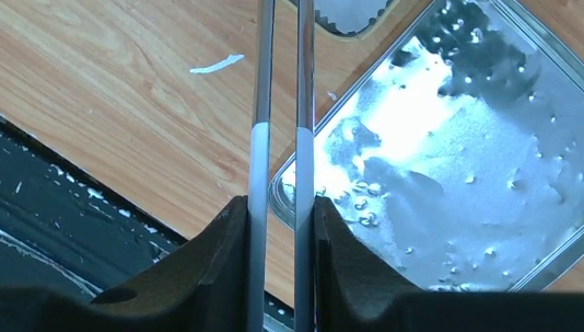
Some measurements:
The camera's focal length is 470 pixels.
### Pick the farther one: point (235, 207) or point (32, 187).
point (32, 187)

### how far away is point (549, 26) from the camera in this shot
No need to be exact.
26 cm

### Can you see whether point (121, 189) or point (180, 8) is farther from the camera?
point (121, 189)

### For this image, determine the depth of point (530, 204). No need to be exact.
30 cm

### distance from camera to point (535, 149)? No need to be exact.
29 cm

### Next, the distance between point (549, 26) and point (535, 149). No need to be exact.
7 cm

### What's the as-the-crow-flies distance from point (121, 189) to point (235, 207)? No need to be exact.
20 cm

